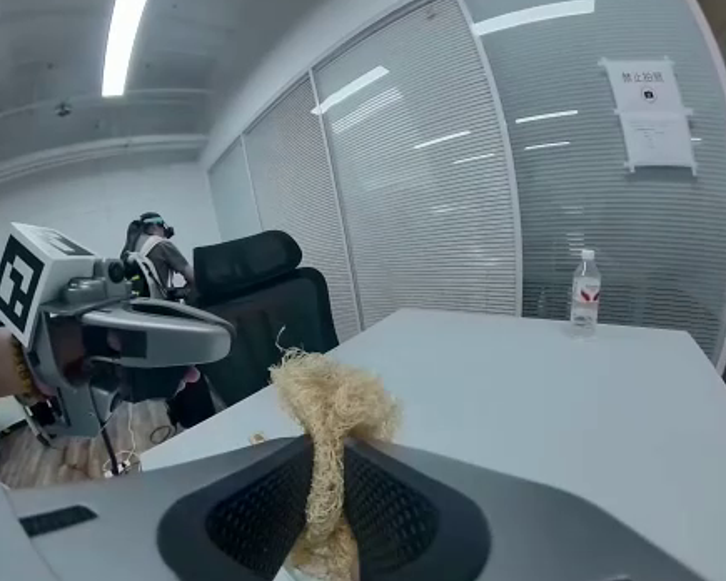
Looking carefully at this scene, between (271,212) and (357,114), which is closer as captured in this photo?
(357,114)

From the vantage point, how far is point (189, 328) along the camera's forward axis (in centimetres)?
12.7

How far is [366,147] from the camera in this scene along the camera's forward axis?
54.74 inches

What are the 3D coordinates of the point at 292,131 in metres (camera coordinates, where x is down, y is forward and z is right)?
(-1.184, 1.682, -0.487)

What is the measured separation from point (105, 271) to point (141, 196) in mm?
3336

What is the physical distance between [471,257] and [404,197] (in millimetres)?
470

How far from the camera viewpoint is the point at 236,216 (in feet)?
8.09

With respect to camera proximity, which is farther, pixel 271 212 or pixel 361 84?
pixel 271 212

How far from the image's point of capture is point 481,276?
47.39 inches

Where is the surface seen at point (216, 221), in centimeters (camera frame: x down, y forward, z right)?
(-90.4, 282.2, -180.2)

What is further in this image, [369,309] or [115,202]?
[115,202]

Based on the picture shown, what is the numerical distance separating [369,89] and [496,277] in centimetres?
122.7

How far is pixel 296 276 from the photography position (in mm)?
761

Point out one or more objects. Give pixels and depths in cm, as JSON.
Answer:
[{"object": "scrubber", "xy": [334, 406], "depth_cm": 10.3}]

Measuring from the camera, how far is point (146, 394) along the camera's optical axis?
12.1 cm

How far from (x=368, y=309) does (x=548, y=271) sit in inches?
42.06

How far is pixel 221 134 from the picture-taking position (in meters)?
2.28

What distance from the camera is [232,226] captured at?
256.8 cm
